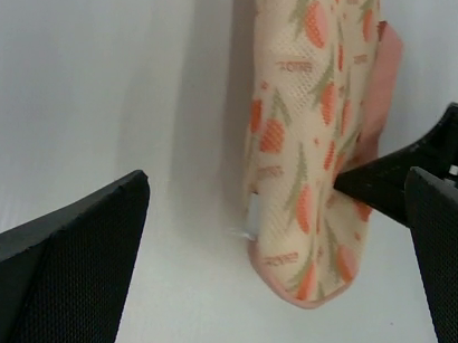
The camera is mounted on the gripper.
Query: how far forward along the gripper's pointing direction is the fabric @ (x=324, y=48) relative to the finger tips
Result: 14.5 centimetres from the fingertips.
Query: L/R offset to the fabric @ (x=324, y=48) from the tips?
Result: 3.3 centimetres to the right or so.
